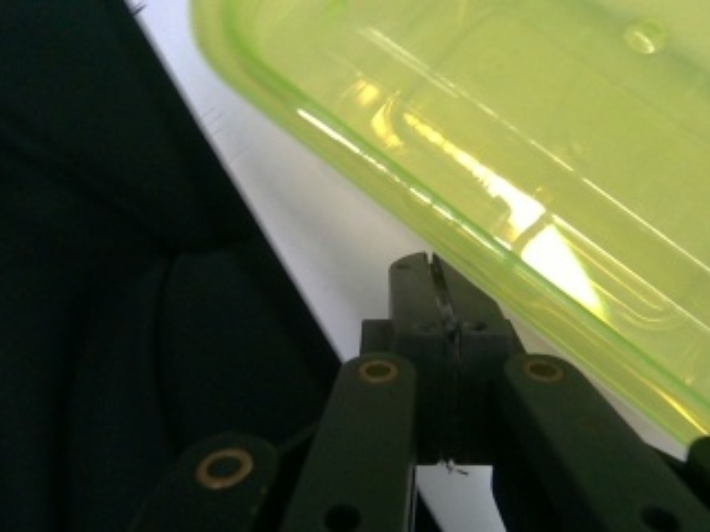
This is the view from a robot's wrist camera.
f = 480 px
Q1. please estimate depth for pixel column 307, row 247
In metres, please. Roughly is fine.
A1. 0.14 metres.

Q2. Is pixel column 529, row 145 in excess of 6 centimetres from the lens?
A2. Yes.

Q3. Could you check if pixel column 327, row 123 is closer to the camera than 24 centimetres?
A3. Yes.

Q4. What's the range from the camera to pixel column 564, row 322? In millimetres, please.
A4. 128 millimetres.

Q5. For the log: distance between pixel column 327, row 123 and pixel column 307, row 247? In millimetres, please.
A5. 38 millimetres.

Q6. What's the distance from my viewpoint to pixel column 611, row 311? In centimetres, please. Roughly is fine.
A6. 13 centimetres.

